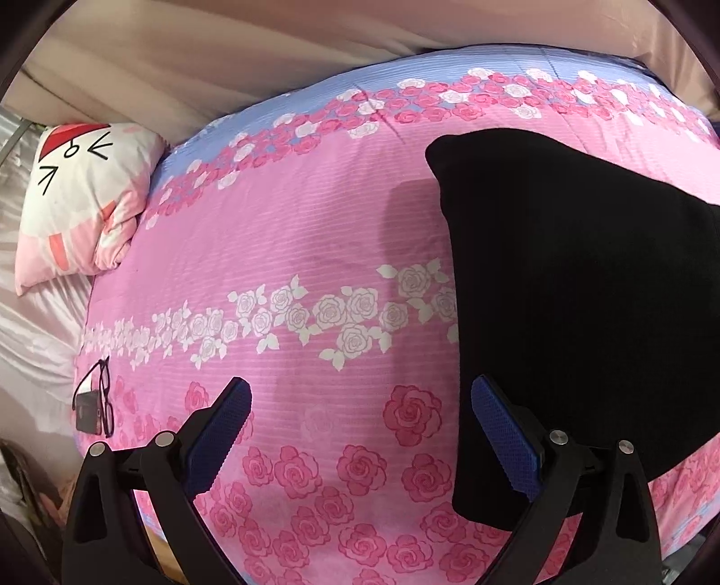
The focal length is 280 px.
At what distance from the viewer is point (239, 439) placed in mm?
192

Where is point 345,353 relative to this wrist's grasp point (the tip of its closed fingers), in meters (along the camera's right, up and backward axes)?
(-0.011, -0.001, -0.062)

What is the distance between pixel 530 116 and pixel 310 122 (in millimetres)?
280

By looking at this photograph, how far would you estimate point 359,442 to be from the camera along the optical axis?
167mm

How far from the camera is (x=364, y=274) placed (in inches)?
8.23

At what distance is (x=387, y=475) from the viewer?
0.153 m

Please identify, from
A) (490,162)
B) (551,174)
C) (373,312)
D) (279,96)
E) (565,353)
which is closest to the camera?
(565,353)

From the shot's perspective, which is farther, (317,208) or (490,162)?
(317,208)

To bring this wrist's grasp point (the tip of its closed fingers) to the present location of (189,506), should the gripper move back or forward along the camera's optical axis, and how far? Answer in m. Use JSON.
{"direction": "back", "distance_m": 0.090}

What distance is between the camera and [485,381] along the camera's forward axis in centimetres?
10.5

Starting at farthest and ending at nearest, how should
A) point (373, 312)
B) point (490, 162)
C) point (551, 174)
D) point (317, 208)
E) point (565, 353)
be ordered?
point (317, 208) → point (373, 312) → point (490, 162) → point (551, 174) → point (565, 353)

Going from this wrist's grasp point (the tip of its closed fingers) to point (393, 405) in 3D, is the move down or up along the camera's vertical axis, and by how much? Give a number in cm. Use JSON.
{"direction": "down", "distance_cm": 3.2}

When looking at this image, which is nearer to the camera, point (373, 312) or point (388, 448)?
point (388, 448)

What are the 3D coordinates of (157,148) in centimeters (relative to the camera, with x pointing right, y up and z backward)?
(-45.1, 33.9, -41.9)

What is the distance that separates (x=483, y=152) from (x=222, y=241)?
270mm

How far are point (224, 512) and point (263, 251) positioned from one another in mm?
245

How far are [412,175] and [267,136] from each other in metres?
0.250

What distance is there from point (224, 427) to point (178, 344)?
22.1cm

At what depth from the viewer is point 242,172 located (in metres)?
0.322

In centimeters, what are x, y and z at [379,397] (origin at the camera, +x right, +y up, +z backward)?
(1.1, -6.3, -17.5)

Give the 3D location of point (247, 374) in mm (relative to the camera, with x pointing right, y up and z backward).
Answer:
(-94, -60, -210)

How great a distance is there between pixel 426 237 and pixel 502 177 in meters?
0.077

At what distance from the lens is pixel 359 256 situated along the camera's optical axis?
0.216 metres

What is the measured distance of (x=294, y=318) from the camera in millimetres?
215

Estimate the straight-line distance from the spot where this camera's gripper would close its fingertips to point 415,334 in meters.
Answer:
0.064

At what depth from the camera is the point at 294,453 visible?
17.6 centimetres
